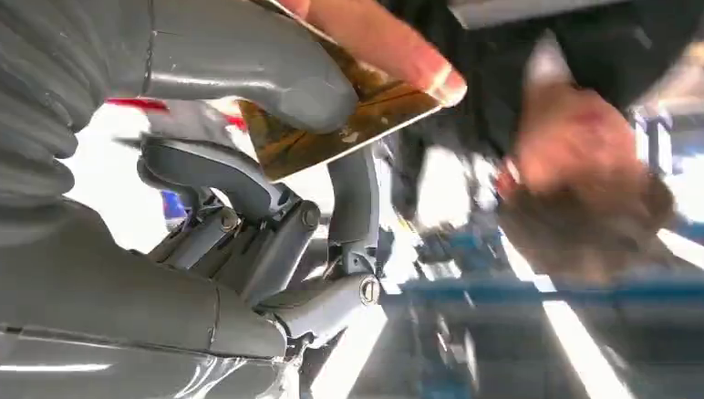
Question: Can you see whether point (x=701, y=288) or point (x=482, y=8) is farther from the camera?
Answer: point (x=701, y=288)

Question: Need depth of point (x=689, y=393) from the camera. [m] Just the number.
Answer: 2.49

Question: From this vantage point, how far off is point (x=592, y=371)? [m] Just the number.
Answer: 2.35

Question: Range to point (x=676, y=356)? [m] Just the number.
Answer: 2.77

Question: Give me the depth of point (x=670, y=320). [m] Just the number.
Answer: 3.14

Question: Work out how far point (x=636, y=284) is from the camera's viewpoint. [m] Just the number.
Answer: 3.59

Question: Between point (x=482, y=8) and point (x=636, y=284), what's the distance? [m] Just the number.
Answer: 4.32

